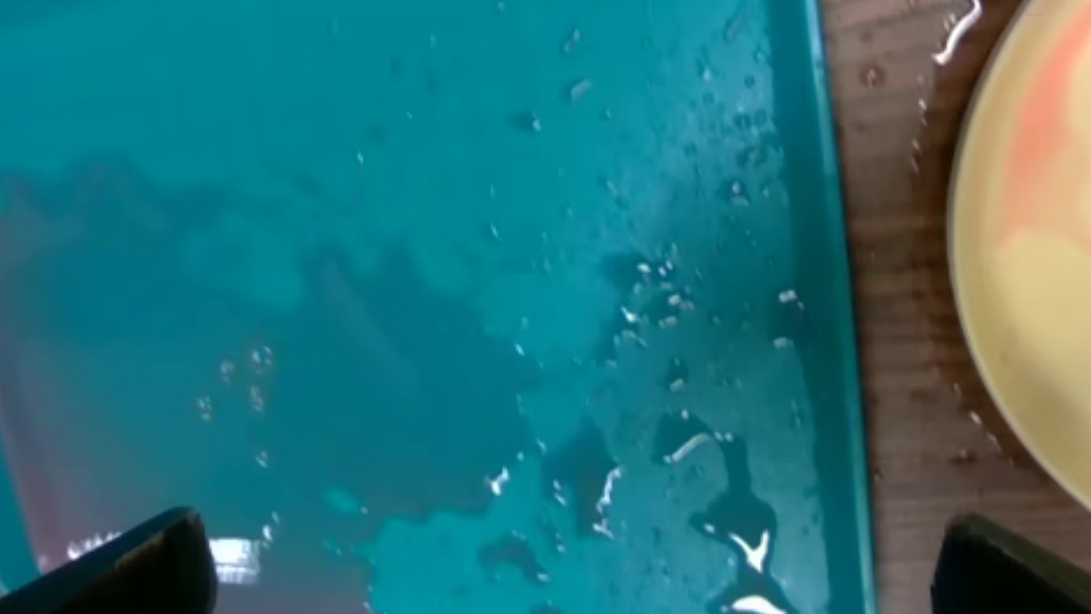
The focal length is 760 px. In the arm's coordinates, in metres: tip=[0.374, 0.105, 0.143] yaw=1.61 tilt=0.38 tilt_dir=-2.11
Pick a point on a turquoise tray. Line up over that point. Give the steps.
Turquoise tray: pixel (352, 175)
Spot straight below the gripper: (725, 294)
Offset right in the image ~ -0.133 m
Offset up in the image ~ 0.031 m
Image right, in the arm's axes = (cos(yaw), sin(yaw)) = (cos(1.61), sin(1.61)) = (-0.039, 0.999)
Image up, in the arm's axes = (-sin(yaw), cos(yaw)) = (-0.999, -0.039)
Move = offset right * image right + offset up * image up = -0.133 * (-0.039, 0.999) + 0.031 * (-0.999, -0.039) = (-0.026, -0.134) m
Target = tip + move = (0.374, 0.105) + (-0.026, -0.134) = (0.348, -0.029) m
Length of the move = sqrt((-0.026)**2 + (-0.134)**2) = 0.136 m
Lined up before the move (within 0.02 m)? 0.136 >= 0.02, so no
